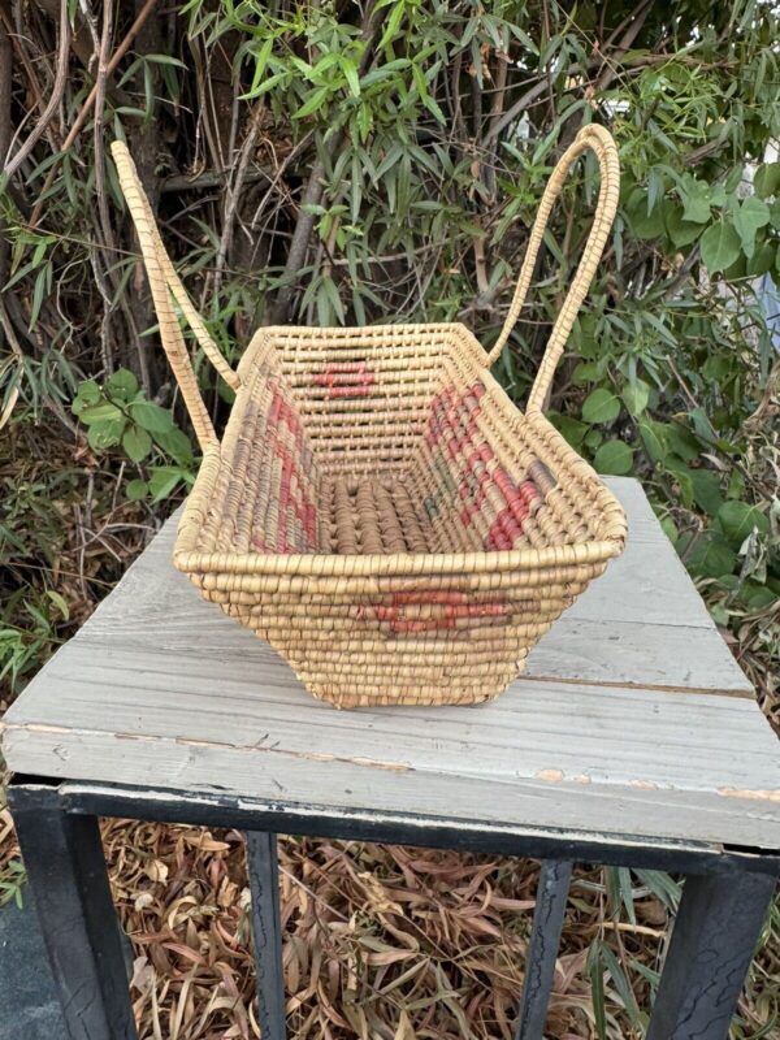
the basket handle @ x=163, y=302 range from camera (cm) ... 53
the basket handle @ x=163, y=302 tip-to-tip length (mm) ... 164
